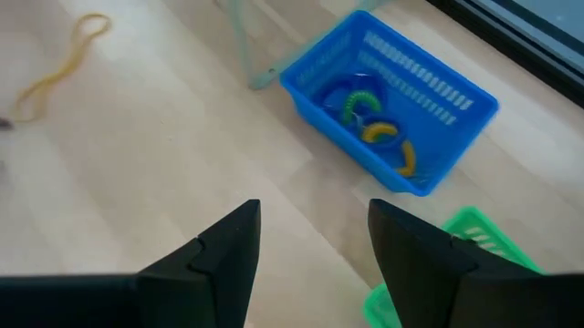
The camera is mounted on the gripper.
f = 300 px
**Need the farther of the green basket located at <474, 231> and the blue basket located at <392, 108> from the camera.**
The blue basket

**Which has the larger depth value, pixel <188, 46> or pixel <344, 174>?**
Pixel <188, 46>

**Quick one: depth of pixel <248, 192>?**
0.280 m

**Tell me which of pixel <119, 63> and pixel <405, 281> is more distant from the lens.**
Pixel <119, 63>

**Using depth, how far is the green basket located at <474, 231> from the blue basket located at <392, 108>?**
0.140 m

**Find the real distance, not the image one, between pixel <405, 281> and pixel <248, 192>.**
0.212 m

